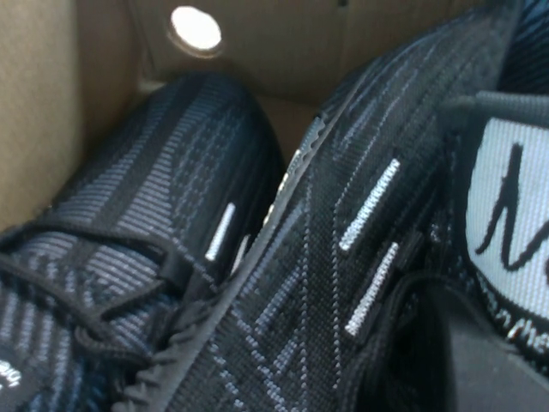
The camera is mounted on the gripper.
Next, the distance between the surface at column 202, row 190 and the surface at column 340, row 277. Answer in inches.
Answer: Just about 3 inches.
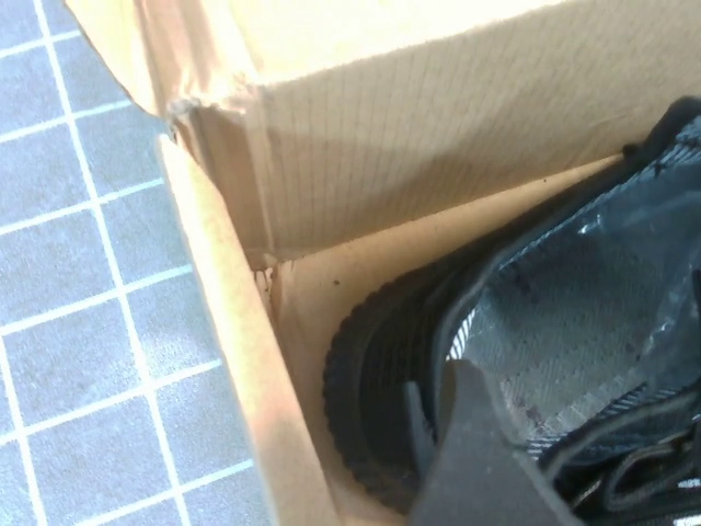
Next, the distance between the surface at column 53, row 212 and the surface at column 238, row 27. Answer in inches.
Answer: Just about 6 inches.
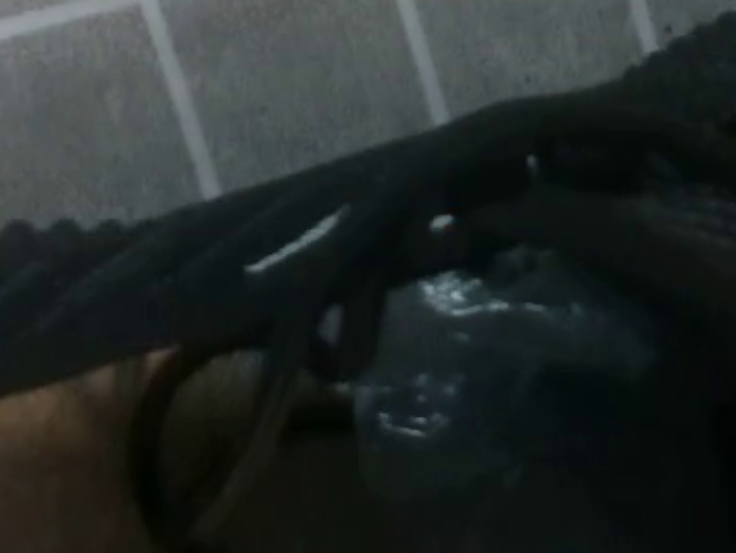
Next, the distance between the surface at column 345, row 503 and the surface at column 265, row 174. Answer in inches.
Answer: Just about 2 inches.
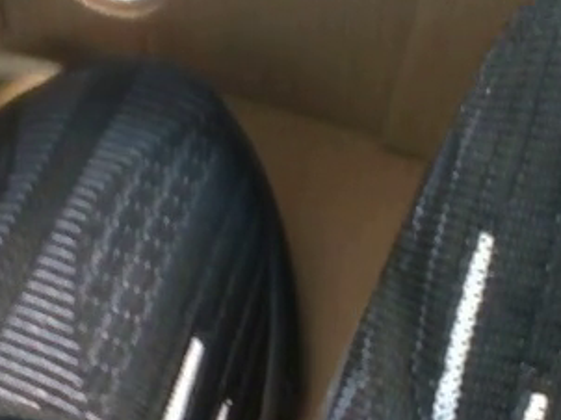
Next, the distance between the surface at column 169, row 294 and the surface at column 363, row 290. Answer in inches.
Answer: Just about 3 inches.
